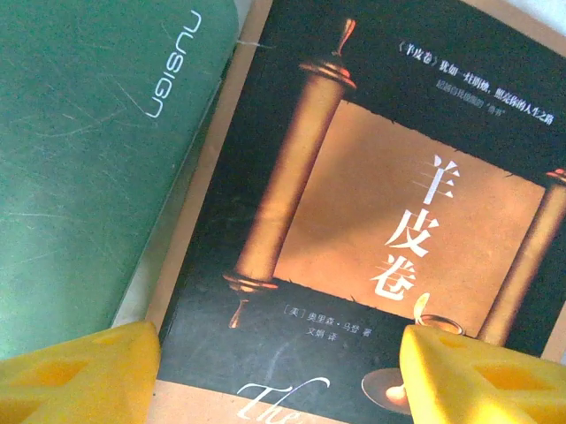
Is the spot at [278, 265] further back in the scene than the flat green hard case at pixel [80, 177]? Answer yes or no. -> Yes
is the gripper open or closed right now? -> it's open, with a wide gap between the two yellow fingers.
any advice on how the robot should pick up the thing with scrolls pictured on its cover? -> grip it firmly by an edge with the cover and pages held together so it doesn't flop open.
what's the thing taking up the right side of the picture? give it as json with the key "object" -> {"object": "book"}
